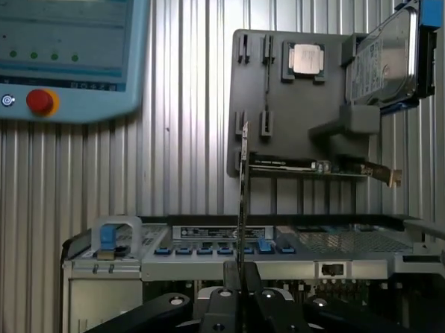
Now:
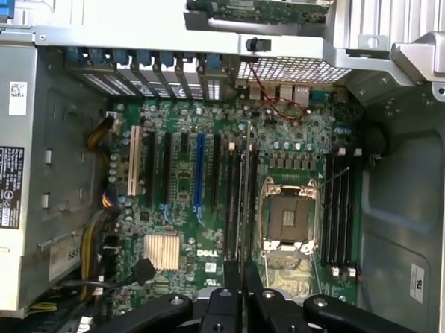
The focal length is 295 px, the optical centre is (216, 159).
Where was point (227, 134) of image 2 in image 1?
hidden
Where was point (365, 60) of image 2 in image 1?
[419, 264]
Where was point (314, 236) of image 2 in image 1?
out of view
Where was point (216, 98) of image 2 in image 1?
hidden
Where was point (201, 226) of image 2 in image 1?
out of view
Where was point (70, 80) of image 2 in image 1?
hidden
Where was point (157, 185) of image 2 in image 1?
hidden
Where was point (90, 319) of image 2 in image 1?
out of view
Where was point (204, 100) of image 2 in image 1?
hidden
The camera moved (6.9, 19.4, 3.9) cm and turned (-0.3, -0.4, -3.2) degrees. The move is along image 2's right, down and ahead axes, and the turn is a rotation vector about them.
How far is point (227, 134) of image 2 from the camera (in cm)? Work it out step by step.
Same point in image 1: hidden, so can't triangulate
Depth by eye ≈ 37.7 cm
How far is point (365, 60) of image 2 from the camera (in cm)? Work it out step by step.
Same point in image 1: (419, 264)
Lens distortion: small
Corrected for the turn = (419, 264) rotated by (0.3, 0.4, 3.2) degrees = (415, 274)
Shift in y = 274 - 60 = 214 px
Pixels from centre = 274 - 159 = 115 px
Depth = (focal length × move down - pixels from centre × move ahead) / shift = (295 × 19.4 - 115 × 3.9) / 214 = (5723 - 448.5) / 214 = 5274.5 / 214 = 24.6 cm
